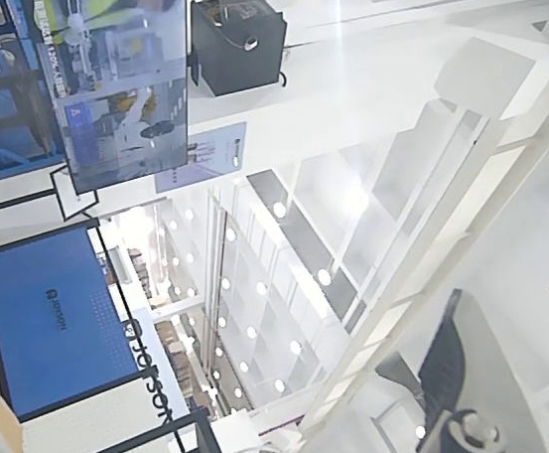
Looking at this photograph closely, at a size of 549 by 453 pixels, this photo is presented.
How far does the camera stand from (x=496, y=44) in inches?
175.98

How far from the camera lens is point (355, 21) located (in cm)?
418.1

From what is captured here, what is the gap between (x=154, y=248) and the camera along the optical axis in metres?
5.506

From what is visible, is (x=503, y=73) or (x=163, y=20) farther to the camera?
(x=503, y=73)

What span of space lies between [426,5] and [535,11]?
3.678 ft

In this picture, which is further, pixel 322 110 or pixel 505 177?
pixel 505 177

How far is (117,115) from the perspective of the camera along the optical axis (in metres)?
2.842

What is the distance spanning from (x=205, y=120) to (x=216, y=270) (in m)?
2.598

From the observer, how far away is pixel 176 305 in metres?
5.543

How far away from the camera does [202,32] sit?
3523mm

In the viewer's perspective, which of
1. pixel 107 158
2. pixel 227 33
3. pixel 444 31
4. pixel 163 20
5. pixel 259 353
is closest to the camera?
pixel 163 20

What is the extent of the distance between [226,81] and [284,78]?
0.535 metres

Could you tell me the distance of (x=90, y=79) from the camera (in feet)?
8.510

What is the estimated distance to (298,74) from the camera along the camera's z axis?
406.5cm

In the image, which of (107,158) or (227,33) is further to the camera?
(227,33)

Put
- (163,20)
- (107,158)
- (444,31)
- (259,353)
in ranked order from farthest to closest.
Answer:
(259,353), (444,31), (107,158), (163,20)

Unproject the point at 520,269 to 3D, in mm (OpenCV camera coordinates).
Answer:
(2390, 425, 4838)

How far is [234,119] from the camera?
3.822 metres

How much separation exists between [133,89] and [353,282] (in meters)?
3.683

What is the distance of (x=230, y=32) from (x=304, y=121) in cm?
96.0

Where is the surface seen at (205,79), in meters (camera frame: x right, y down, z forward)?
(-0.531, -1.110, 3.694)

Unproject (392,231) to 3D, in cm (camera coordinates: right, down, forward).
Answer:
(127.5, 6.7, 535.4)

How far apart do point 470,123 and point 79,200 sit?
3587 mm
